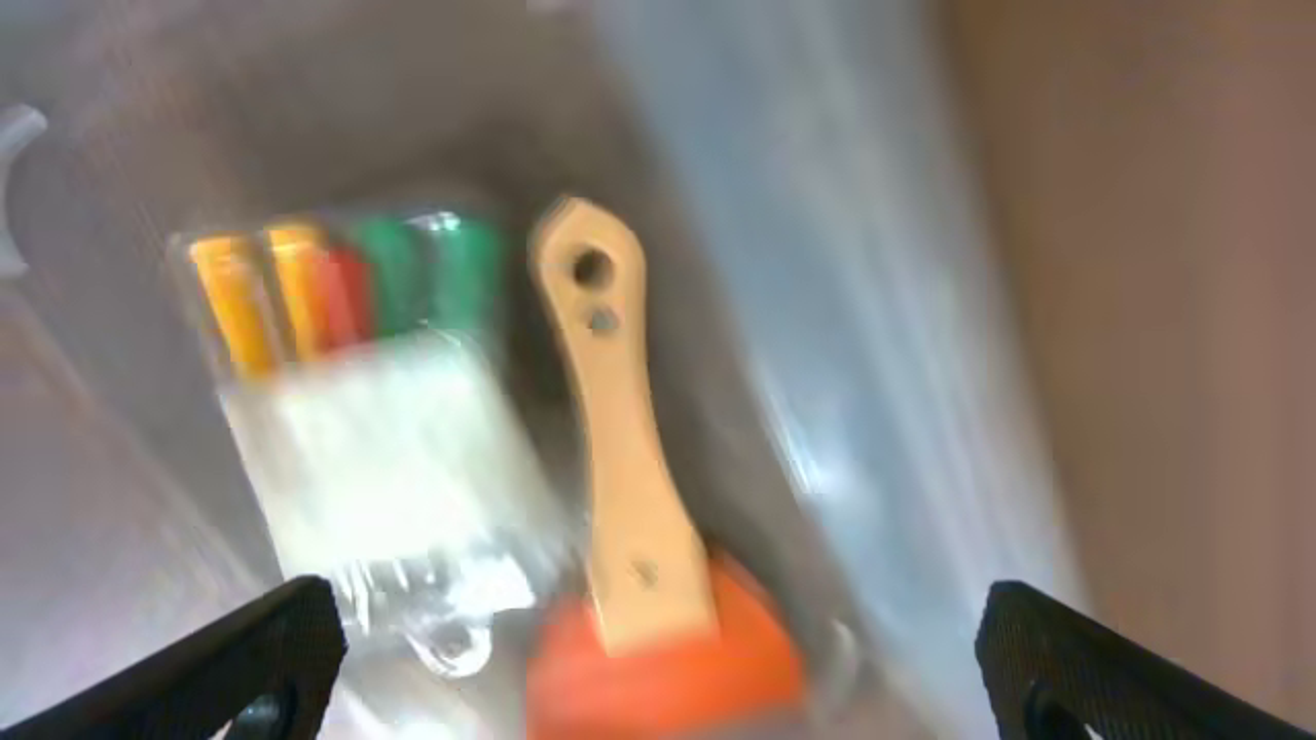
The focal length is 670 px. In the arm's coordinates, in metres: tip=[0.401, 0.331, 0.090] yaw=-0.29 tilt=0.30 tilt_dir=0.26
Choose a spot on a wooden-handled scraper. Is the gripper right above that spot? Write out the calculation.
Wooden-handled scraper: pixel (613, 473)
Where the gripper would land: (561, 397)
Gap right in the image ≈ 0.009 m
Gap up in the image ≈ -0.013 m
Image right, in the arm's axes = (cos(yaw), sin(yaw)) = (cos(-0.29), sin(-0.29)) = (0.958, -0.286)
Image up, in the arm's axes = (-sin(yaw), cos(yaw)) = (0.286, 0.958)
Move = gap right · image right + gap up · image up = 0.009 · (0.958, -0.286) + (-0.013) · (0.286, 0.958) = (0.005, -0.015) m
Goal = tip + move = (0.401, 0.331) + (0.005, -0.015) = (0.406, 0.316) m
Distance to move = √(0.005² + (-0.015)²) = 0.016 m
Lined up (within 0.02 m)? 0.016 < 0.02, so yes
